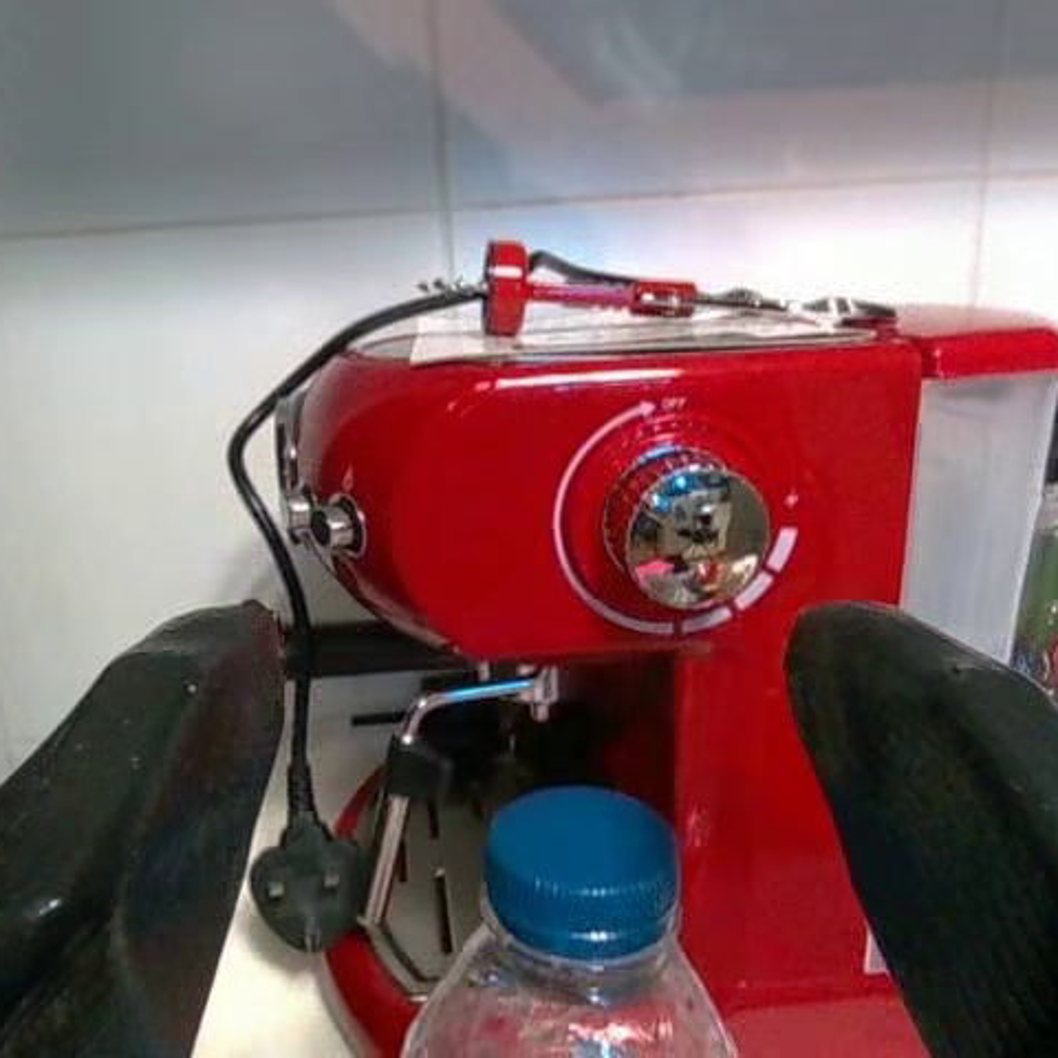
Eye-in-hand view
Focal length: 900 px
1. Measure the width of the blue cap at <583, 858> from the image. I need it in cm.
Approximately 2.9 cm
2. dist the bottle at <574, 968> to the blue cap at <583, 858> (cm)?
Approximately 1.6 cm
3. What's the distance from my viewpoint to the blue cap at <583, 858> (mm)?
Approximately 139 mm
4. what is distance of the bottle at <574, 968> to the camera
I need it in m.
Approximately 0.135 m
